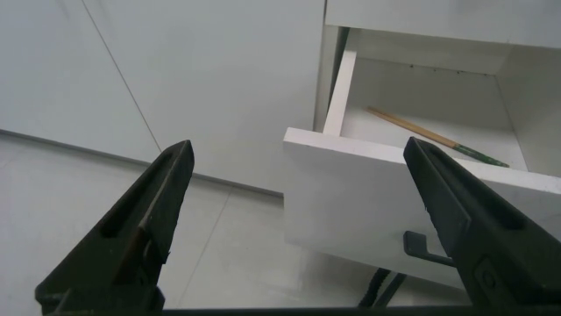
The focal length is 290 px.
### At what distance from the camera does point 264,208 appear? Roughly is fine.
approx. 688 mm

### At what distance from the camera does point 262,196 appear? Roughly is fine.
approx. 703 mm

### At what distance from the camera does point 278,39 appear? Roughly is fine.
approx. 371 mm

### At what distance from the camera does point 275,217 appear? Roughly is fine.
approx. 675 mm

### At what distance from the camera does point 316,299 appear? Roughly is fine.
approx. 559 mm

